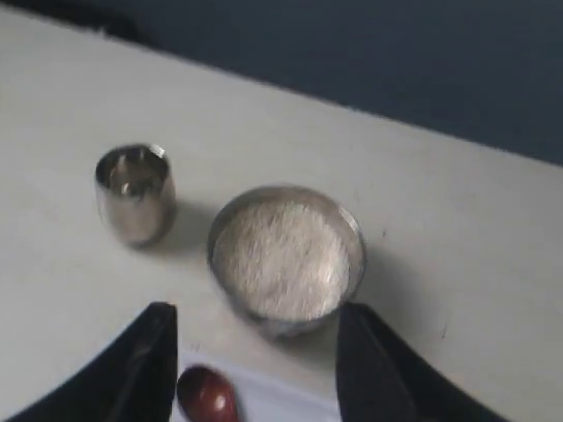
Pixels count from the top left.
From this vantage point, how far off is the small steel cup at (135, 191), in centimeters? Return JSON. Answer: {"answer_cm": 48.3}
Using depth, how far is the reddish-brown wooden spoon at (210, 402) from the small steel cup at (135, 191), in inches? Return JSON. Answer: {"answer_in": 8.0}
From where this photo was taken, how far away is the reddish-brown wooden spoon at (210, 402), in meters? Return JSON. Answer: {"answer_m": 0.412}
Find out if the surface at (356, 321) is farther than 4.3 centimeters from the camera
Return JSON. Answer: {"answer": true}
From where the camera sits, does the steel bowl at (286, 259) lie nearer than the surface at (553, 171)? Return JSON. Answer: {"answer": true}
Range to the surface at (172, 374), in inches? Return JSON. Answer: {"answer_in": 4.3}
